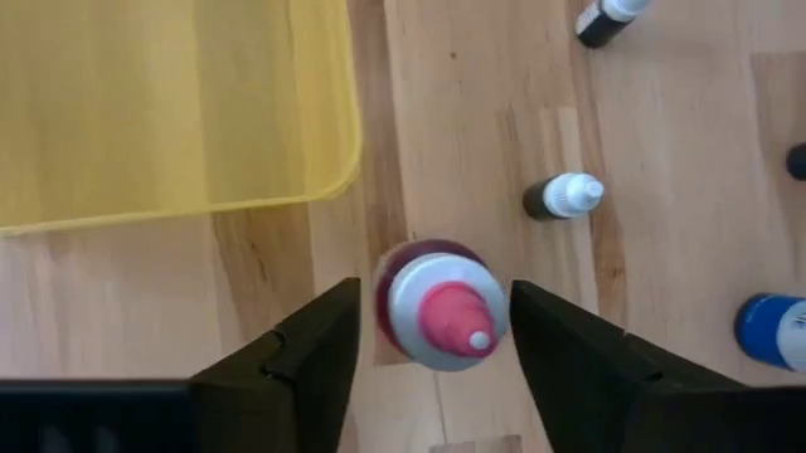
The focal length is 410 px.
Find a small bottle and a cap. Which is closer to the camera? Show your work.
Small bottle: pixel (563, 196), depth ≈ 15.6 cm
Cap: pixel (457, 322), depth ≈ 8.1 cm
Comparison: 8.1 < 15.6
Answer: cap
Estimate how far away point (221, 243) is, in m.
0.18
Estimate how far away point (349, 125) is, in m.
0.19
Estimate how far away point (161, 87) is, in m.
0.18
